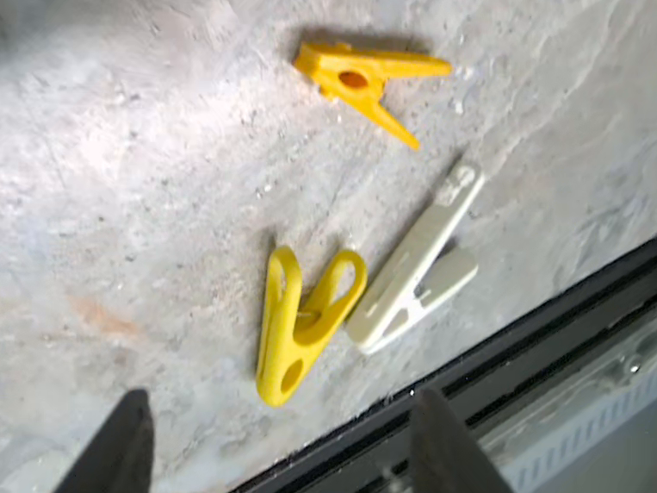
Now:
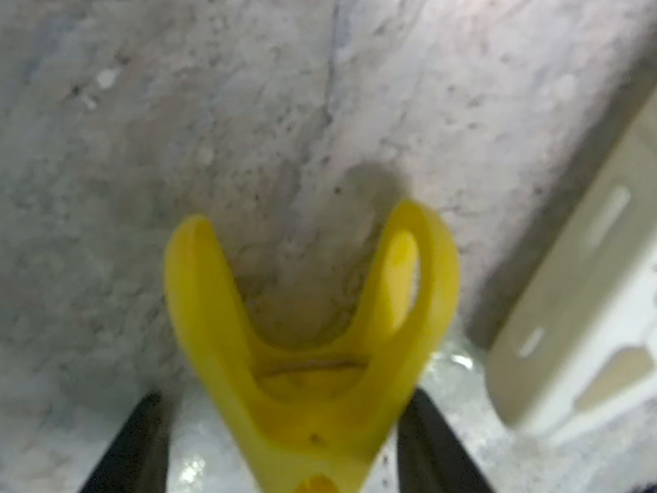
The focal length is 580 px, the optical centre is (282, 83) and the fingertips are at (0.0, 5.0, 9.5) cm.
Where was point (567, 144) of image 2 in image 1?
[392, 235]
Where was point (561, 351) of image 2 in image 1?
[382, 311]
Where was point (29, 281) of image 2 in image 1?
[200, 268]
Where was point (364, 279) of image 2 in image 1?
[318, 281]
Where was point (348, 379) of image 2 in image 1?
[311, 321]
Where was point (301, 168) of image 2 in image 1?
[313, 232]
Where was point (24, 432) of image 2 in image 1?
[155, 351]
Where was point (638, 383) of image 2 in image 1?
[401, 325]
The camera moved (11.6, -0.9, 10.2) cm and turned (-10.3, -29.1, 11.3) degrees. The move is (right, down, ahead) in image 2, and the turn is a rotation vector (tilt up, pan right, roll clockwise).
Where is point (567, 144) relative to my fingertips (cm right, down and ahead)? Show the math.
Match in image 1: (392, 235)
Lens distortion: small
Corrected for the turn = (392, 235) rotated by (10.3, 29.1, -11.3) degrees = (782, 88)
Shift in x = 782 - 567 = 215 px
Pixels from centre = 782 - 282 = 500 px
Depth = (focal length * move right - pixels from centre * move ahead) / shift = (580 * 11.6 - 500 * 10.2) / 215 = (6728 - 5100) / 215 = 1628 / 215 = 7.6 cm
Right of the camera = (x - centre x) * depth / focal length = (567 - 282) * 7.6 / 580 = 3.7 cm
Down from the camera = (y - centre y) * depth / focal length = (144 - 83) * 7.6 / 580 = 0.8 cm
Offset = (right, down, depth) - fingertips = (3.7, 0.8, 7.6) - (0.0, 5.0, 9.5) = (3.7, -4.2, -1.9) cm
Would the fingertips close on that exact spot? no
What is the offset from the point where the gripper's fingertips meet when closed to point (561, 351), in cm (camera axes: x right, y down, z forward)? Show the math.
Match in image 1: (382, 311)
Lens distortion: small
Corrected for the turn = (382, 311) rotated by (10.3, 29.1, -11.3) degrees = (778, 179)
Shift in x = 778 - 561 = 217 px
Pixels from centre = 778 - 282 = 496 px
Depth = (focal length * move right - pixels from centre * move ahead) / shift = (580 * 11.6 - 496 * 10.2) / 217 = (6728 - 5059.2) / 217 = 1668.8 / 217 = 7.7 cm
Right of the camera ~ 3.7 cm
Down from the camera ~ 3.3 cm
Offset = (right, down, depth) - fingertips = (3.7, 3.3, 7.7) - (0.0, 5.0, 9.5) = (3.7, -1.7, -1.8) cm
Would the fingertips close on that exact spot? no
